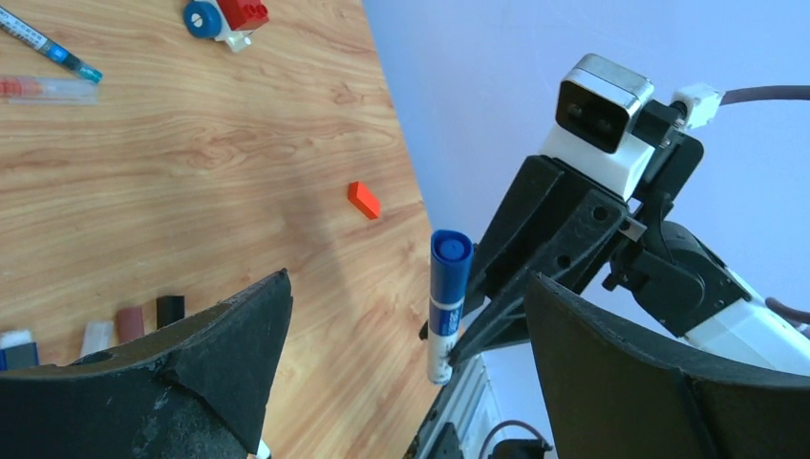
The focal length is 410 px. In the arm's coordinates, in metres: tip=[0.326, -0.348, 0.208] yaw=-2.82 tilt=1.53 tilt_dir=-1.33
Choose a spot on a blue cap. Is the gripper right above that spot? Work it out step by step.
Blue cap: at (451, 244)
Where the gripper would land: (107, 359)
Gap right in the picture ≈ 0.002 m
Gap up in the picture ≈ 0.012 m
Picture right, in the arm's axes = (cos(yaw), sin(yaw)) = (cos(-2.82), sin(-2.82)) = (-0.949, -0.316)
Picture up, in the arm's axes = (-sin(yaw), cos(yaw)) = (0.316, -0.949)
Move = gap right · picture right + gap up · picture up = 0.002 · (-0.949, -0.316) + 0.012 · (0.316, -0.949) = (0.002, -0.012) m
New position = tip + move = (0.326, -0.348) + (0.002, -0.012) = (0.328, -0.360) m
Distance to move = √(0.002² + (-0.012)²) = 0.012 m
Lined up (within 0.02 m)? 0.012 < 0.02, so yes
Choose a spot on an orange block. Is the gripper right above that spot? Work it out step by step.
Orange block: at (364, 200)
Where the gripper would land: (107, 359)
Gap right in the picture ≈ 0.197 m
Gap up in the picture ≈ 0.243 m
Picture right, in the arm's axes = (cos(yaw), sin(yaw)) = (cos(-2.82), sin(-2.82)) = (-0.949, -0.316)
Picture up, in the arm's axes = (-sin(yaw), cos(yaw)) = (0.316, -0.949)
Move = gap right · picture right + gap up · picture up = 0.197 · (-0.949, -0.316) + 0.243 · (0.316, -0.949) = (-0.110, -0.293) m
New position = tip + move = (0.326, -0.348) + (-0.110, -0.293) = (0.216, -0.641) m
Distance to move = √((-0.110)² + (-0.293)²) = 0.313 m
Lined up (within 0.02 m)? 0.313 ≥ 0.02, so no
